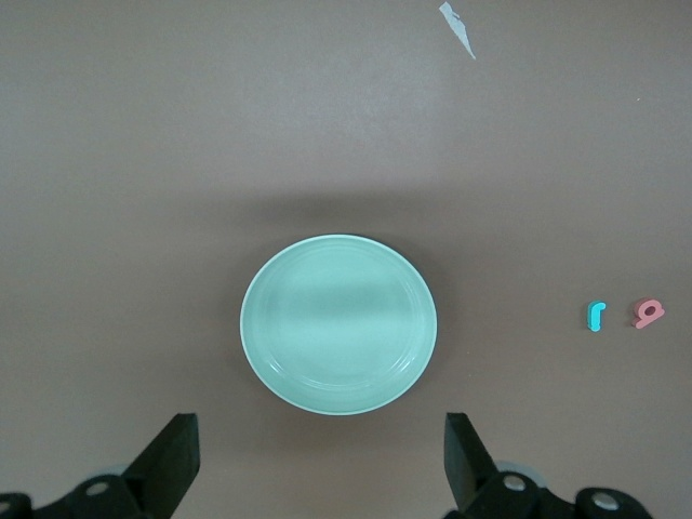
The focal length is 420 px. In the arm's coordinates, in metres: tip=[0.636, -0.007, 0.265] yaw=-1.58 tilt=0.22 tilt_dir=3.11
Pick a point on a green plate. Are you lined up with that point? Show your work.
Green plate: at (340, 319)
Going straight down, the gripper lands at: (339, 248)
Error right in the picture ~ -0.002 m
Error up in the picture ~ -0.079 m
Picture right, in the arm's axes = (cos(yaw), sin(yaw)) = (cos(-1.58), sin(-1.58)) = (-0.009, -1.000)
Picture up, in the arm's axes = (-sin(yaw), cos(yaw)) = (1.000, -0.009)
Move = error right * picture right + error up * picture up = -0.002 * (-0.009, -1.000) + (-0.079) * (1.000, -0.009) = (-0.079, 0.003) m
Target = tip + move = (0.636, -0.007) + (-0.079, 0.003) = (0.557, -0.004) m
Length of the move = sqrt((-0.079)**2 + 0.003**2) = 0.079 m
Lined up (within 0.02 m)? 0.079 >= 0.02, so no
